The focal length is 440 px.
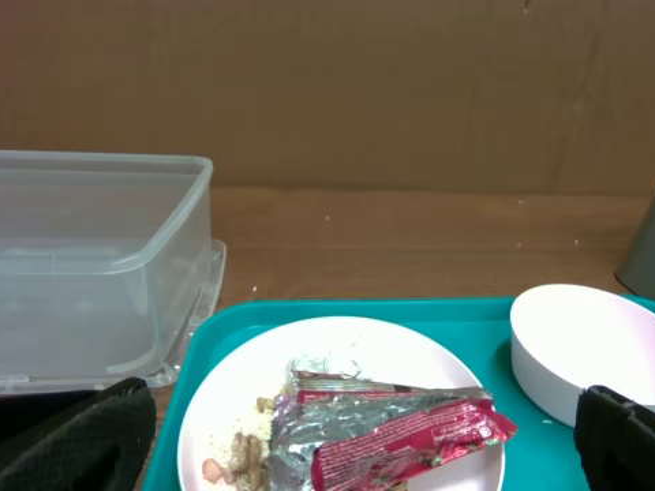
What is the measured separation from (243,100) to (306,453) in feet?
1.484

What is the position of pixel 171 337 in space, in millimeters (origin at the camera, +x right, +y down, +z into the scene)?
(-113, 67, 334)

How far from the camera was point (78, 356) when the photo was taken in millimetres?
305

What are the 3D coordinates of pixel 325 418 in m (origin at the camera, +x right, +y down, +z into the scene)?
(-0.001, 0.080, 0.207)

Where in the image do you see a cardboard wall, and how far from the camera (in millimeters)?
(366,82), 537 millimeters

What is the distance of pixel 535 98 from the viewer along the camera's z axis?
544mm

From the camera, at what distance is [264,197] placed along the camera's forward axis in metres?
0.582

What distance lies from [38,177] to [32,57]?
0.675ft

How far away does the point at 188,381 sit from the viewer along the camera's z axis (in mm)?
300

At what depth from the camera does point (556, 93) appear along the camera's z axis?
0.541m

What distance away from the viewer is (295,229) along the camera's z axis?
0.508 m

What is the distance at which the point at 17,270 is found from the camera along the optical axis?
0.253 m

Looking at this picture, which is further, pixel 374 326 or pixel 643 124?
pixel 643 124

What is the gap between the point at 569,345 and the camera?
0.328 m

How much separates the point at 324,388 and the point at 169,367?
0.499 ft

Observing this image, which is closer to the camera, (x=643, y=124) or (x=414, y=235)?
(x=414, y=235)

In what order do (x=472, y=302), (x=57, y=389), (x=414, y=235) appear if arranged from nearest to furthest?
1. (x=57, y=389)
2. (x=472, y=302)
3. (x=414, y=235)

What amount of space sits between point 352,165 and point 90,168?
1.002 ft
